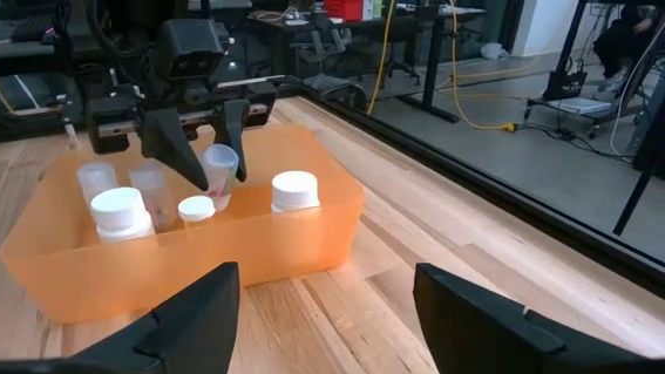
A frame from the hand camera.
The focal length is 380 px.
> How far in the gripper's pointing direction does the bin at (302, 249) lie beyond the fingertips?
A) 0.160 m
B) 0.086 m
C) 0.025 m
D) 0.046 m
A
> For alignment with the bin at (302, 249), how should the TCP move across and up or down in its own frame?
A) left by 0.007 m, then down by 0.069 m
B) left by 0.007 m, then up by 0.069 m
A
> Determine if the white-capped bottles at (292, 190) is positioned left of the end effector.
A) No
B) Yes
B
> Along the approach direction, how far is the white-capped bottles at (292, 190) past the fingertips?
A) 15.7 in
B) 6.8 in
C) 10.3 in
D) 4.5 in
B
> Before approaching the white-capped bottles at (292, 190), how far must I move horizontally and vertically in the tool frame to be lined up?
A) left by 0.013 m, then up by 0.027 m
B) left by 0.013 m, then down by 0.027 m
B
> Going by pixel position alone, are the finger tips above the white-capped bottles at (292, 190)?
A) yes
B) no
B
